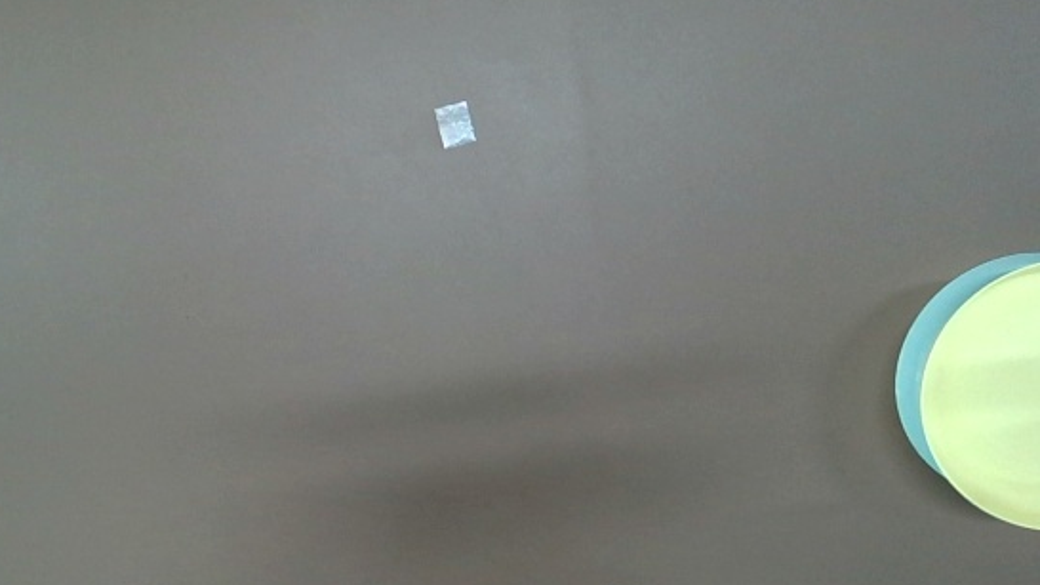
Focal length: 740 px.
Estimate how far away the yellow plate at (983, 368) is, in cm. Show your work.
Physical span ≈ 15.7 cm
Edge pixels: (980, 292), (980, 507)
Span in the image = 507 − 292 = 215 px
Distance = focal length × physical span / span in the image = 740 × 15.7 / 215 = 54.0 cm
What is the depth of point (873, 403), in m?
0.545
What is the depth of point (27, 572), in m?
0.619
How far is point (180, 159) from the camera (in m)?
0.553
